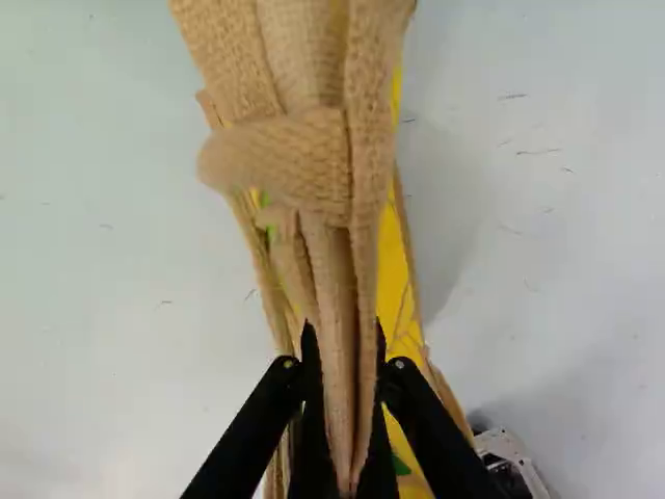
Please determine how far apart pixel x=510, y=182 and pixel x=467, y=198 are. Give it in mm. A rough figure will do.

68

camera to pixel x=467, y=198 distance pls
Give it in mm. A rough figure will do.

388

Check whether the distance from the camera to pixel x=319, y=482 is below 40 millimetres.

no

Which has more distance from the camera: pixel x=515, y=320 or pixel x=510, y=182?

pixel x=515, y=320

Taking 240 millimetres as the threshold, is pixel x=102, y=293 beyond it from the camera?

yes

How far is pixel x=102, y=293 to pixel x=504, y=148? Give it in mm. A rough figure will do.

728

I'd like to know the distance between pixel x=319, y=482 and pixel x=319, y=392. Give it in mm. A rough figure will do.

33

